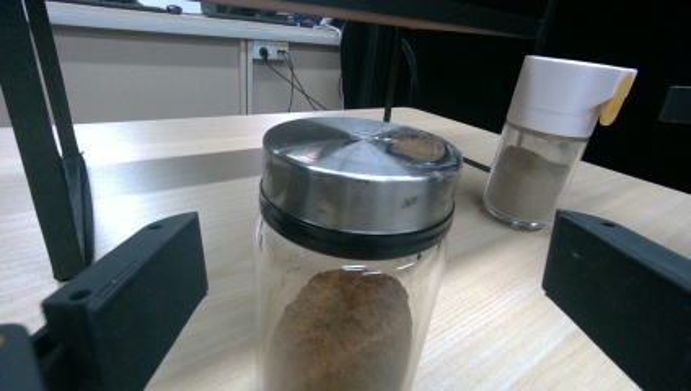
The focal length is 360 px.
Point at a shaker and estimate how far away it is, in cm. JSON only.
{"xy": [569, 93], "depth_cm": 31.7}
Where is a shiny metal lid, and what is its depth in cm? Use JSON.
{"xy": [360, 175], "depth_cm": 9.9}
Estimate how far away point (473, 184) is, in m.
0.474
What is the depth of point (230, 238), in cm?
31.0
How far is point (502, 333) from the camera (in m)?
0.234
